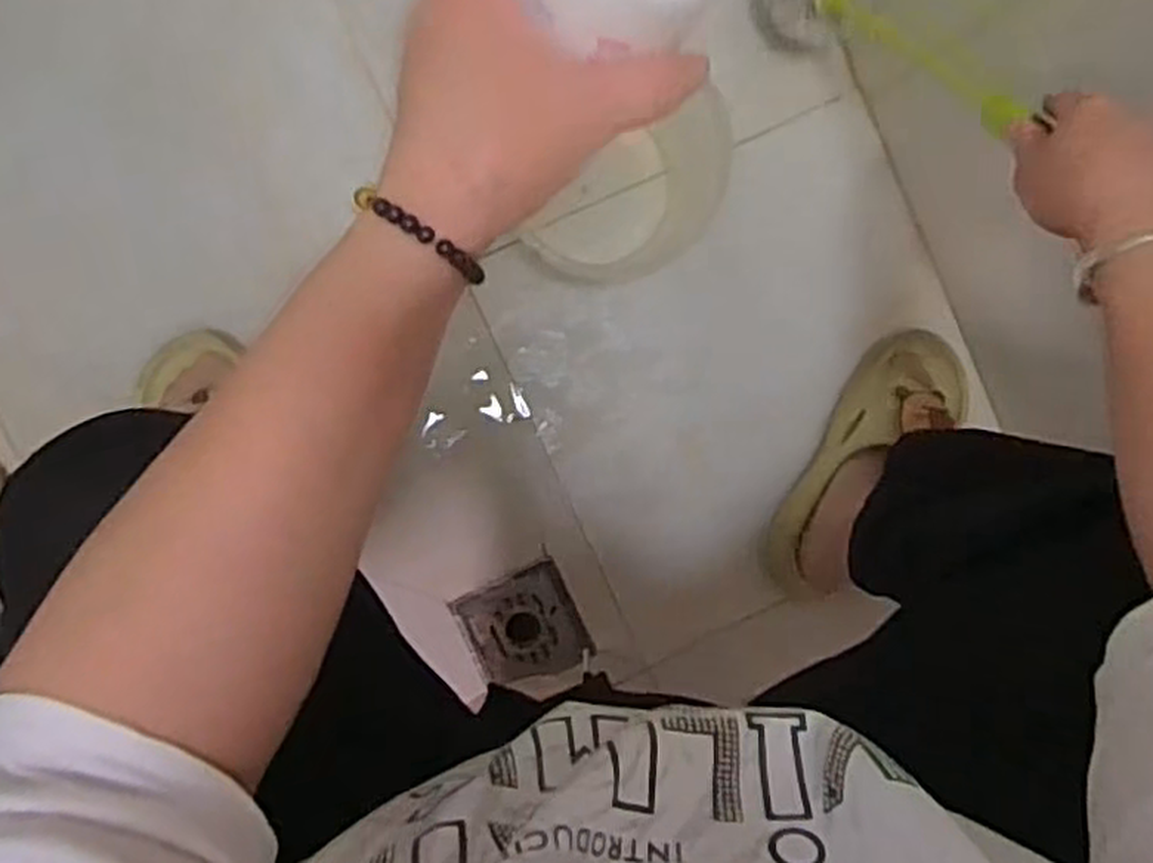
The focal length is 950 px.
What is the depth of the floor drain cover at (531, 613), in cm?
84.3
